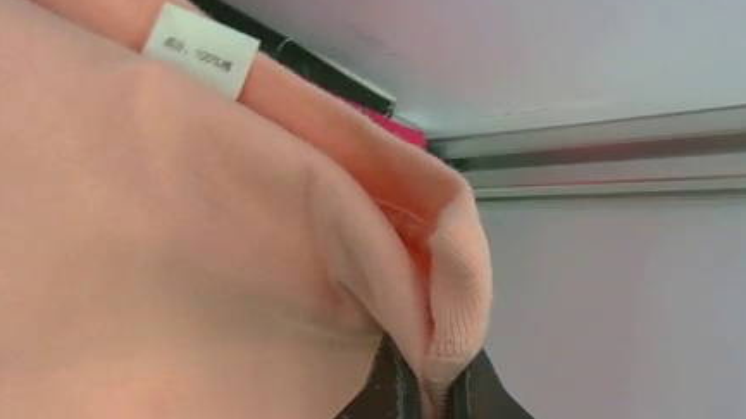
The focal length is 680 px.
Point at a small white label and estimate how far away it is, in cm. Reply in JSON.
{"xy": [200, 52], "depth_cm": 15.1}
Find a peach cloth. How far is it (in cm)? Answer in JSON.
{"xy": [143, 271], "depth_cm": 16.0}
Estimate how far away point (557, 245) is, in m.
0.319
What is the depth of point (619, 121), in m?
0.293
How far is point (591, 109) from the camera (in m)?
0.291
